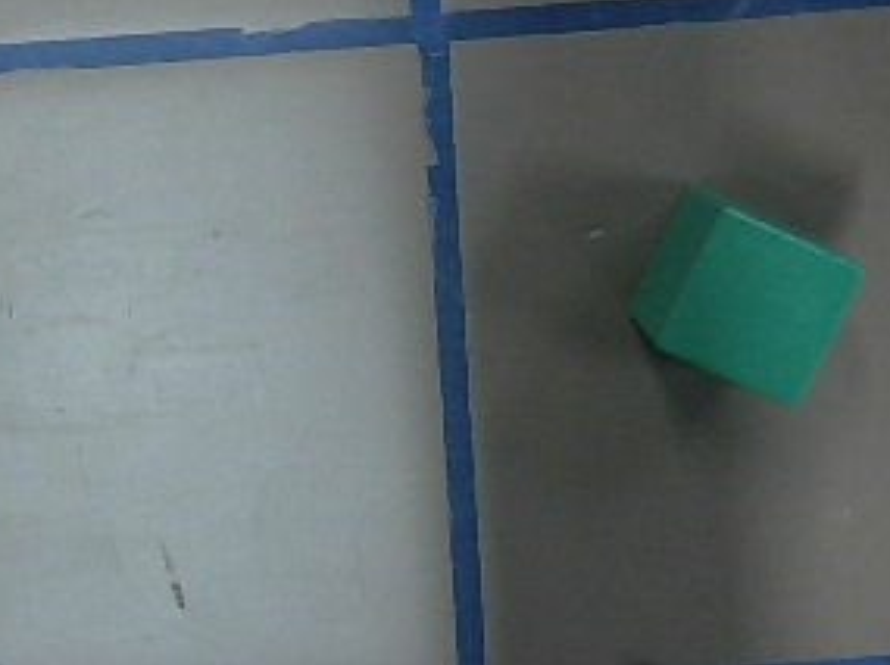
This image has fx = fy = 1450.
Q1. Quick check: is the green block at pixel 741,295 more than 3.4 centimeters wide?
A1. Yes.

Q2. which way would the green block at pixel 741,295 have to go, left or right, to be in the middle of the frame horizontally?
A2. Left.

